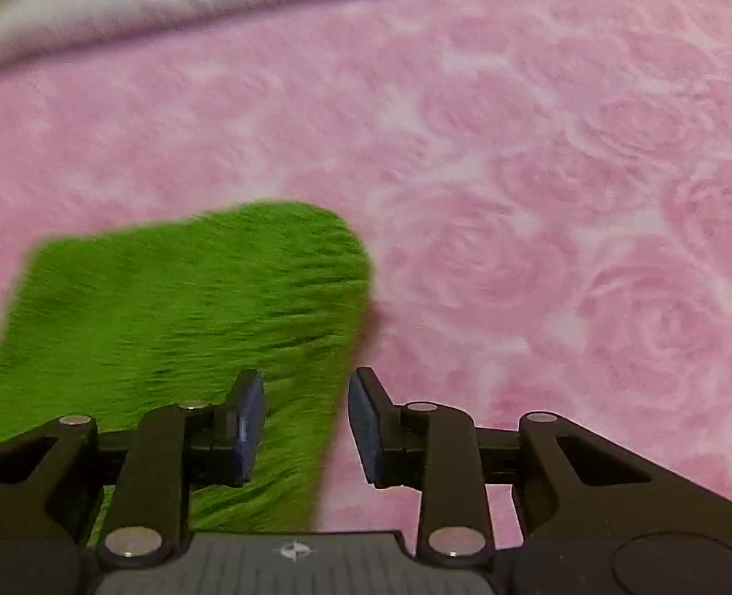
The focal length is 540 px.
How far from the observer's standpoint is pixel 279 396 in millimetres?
219

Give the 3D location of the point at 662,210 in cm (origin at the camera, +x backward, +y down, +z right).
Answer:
(-32.5, -5.4, 20.1)

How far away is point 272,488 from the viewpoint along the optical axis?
194mm

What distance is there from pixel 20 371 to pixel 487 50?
20.74 inches

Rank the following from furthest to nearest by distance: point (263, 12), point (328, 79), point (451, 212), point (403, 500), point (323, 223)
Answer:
point (263, 12)
point (328, 79)
point (451, 212)
point (323, 223)
point (403, 500)

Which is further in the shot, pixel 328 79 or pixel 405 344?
pixel 328 79

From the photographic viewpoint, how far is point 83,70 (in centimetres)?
78.4

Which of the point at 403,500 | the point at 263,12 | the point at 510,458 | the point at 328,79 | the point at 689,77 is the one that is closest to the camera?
the point at 510,458

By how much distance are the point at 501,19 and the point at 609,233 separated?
0.401 meters

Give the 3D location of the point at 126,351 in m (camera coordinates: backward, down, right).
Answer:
(-0.235, 0.026, -0.110)

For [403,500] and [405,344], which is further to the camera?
[405,344]

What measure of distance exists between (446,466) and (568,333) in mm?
212

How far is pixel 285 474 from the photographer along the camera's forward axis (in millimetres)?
198

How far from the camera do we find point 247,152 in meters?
0.471

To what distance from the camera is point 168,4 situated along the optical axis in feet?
2.550

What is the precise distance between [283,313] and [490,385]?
10.5 centimetres

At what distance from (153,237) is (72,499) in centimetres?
23.2

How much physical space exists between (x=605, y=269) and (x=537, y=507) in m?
0.251

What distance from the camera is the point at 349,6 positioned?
2.325 feet

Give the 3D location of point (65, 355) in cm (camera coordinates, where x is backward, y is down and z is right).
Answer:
(-24.9, 3.2, -15.3)

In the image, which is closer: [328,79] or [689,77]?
[689,77]

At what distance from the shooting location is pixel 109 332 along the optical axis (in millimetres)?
250

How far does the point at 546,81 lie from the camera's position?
0.472 meters
